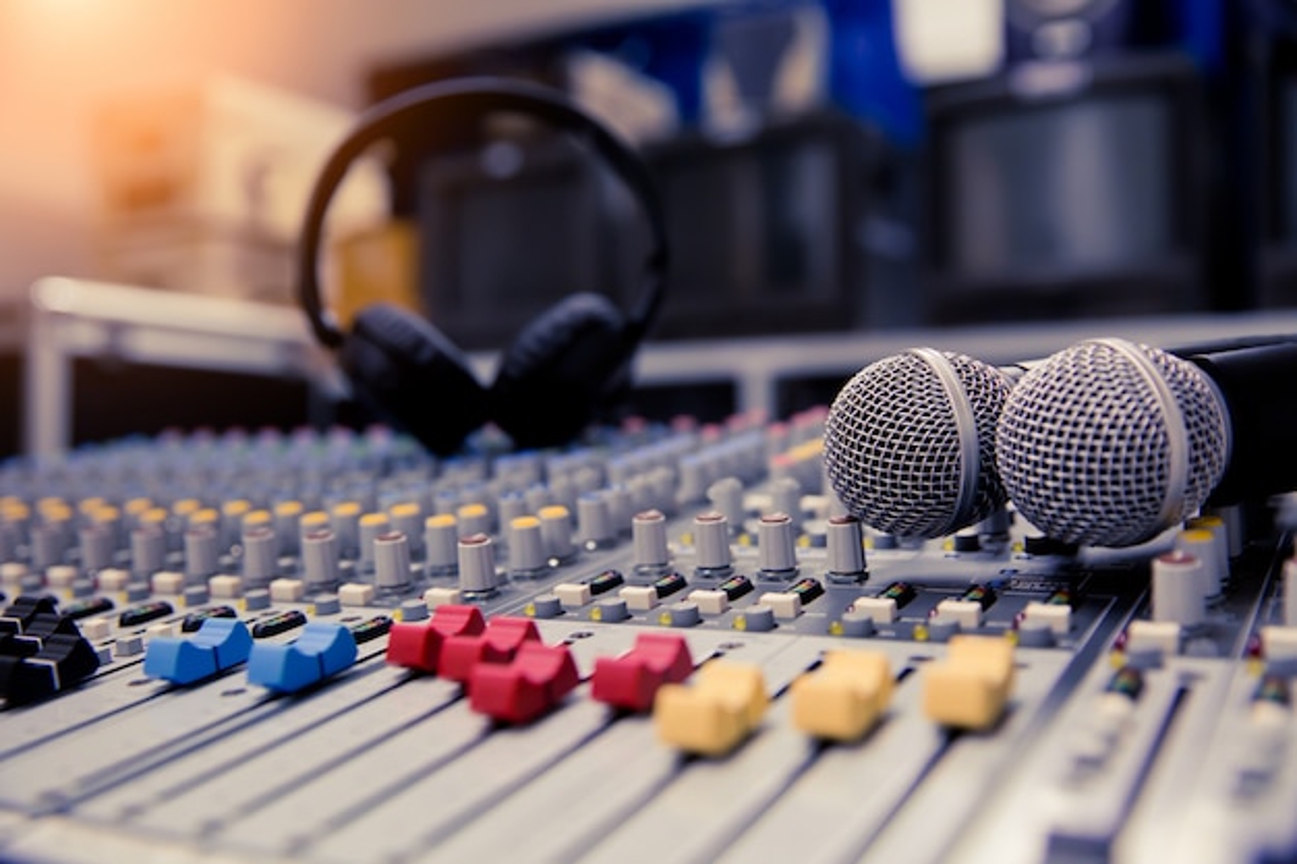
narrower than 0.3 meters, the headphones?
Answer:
yes
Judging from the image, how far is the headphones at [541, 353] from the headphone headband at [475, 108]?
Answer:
0.132 meters
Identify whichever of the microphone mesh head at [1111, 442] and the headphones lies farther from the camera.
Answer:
the headphones
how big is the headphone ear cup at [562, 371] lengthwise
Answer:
0.068 meters
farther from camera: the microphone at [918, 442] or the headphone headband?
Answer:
the headphone headband
